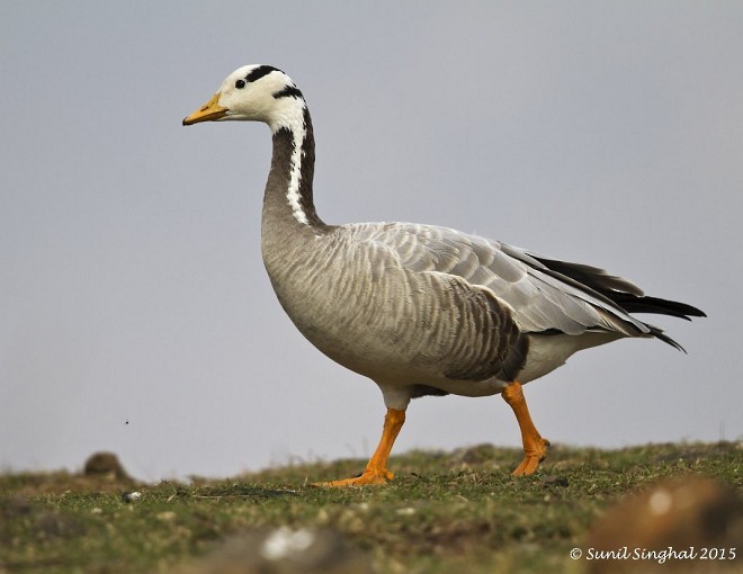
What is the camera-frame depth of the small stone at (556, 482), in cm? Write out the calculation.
Edges: (543, 483), (569, 482)
True size parallel to the image plane ≈ 24.5 cm
Size in the image = sqrt((569 - 543)^2 + (483 - 482)^2) = 26 px
Focal length ≈ 2160 px
Depth = focal length * true size / size in the image = 2160 * 24.5 / 26 = 2035.4 cm
